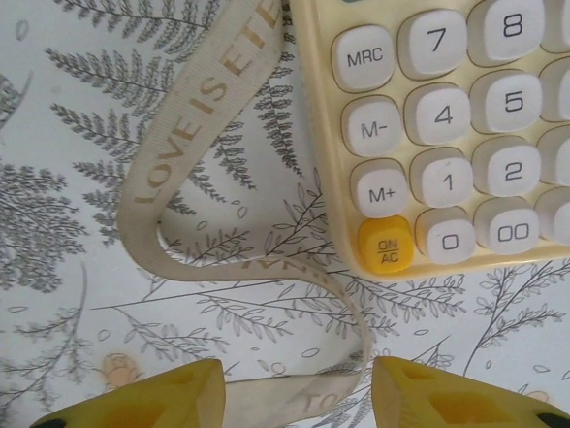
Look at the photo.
Sweeping the cream ribbon @ (237, 55) closer to the calculator @ (456, 109): fingers go on which side of the cream ribbon @ (237, 55), right or left, in the camera view?
[a] left
[b] right
Answer:
[a] left
After mirroring the image horizontally, which of the two has the smaller x coordinate, the calculator @ (456, 109) or the cream ribbon @ (237, 55)?
[a] the cream ribbon
[b] the calculator
Answer:
[b] the calculator
